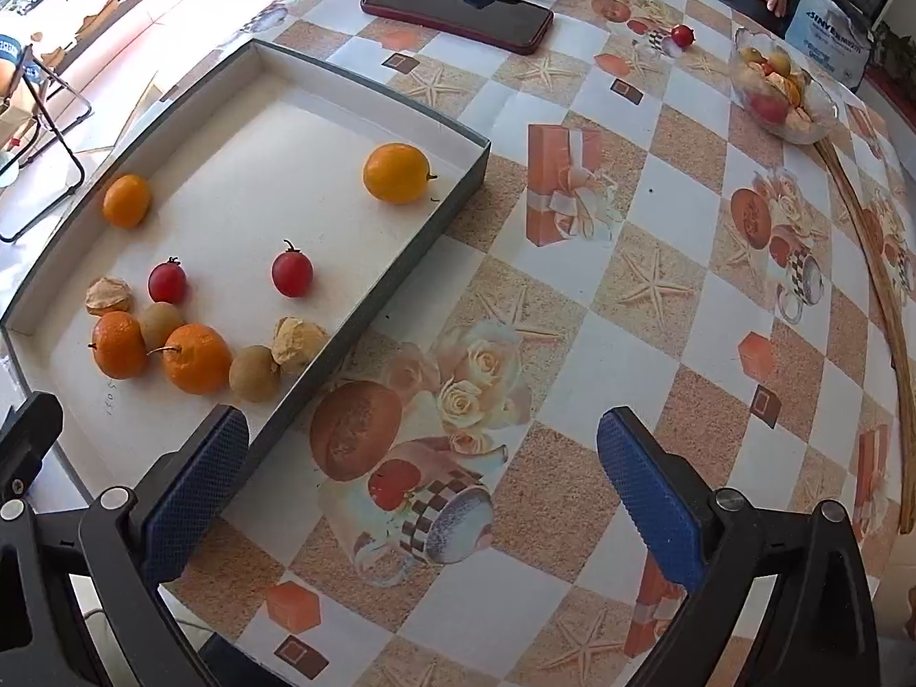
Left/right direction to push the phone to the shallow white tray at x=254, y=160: left.
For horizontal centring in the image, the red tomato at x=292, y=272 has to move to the right.
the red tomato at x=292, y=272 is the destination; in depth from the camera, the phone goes closer
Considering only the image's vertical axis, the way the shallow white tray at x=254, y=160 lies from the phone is down.
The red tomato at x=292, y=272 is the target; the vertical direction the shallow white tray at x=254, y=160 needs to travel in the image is down.
